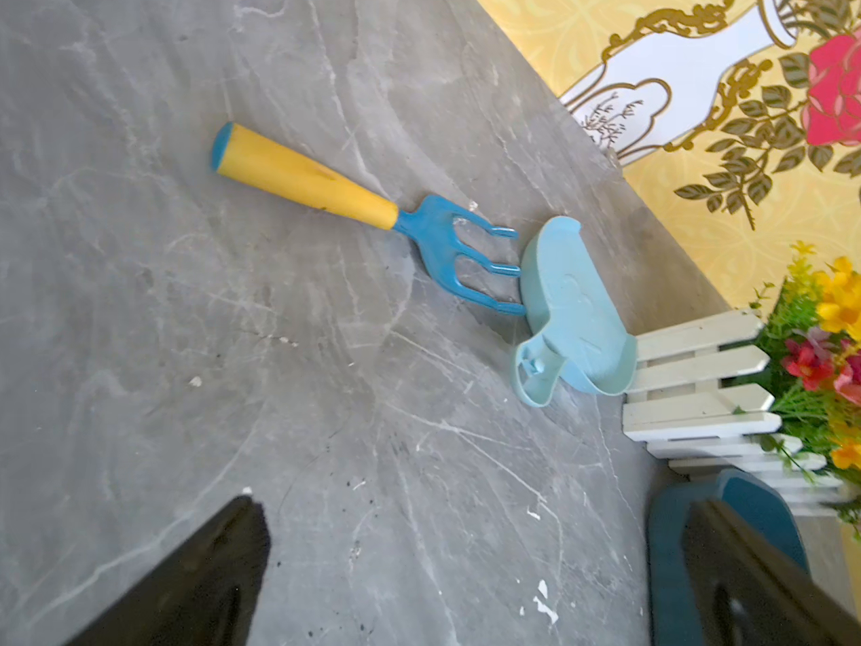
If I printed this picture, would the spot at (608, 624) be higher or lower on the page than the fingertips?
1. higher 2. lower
2.

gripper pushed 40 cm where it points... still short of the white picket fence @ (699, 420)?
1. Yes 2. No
2.

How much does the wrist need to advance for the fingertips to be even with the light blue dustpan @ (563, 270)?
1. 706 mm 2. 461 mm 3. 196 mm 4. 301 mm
4.

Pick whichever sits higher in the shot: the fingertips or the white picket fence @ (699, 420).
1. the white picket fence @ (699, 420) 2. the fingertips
1.

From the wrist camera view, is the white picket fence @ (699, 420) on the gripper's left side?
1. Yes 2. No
2.

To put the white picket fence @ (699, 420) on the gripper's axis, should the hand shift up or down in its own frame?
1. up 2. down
2.

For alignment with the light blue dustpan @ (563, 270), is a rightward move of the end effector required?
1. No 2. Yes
2.

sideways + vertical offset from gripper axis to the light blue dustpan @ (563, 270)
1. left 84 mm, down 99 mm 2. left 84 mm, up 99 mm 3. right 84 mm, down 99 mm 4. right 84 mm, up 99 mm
3.

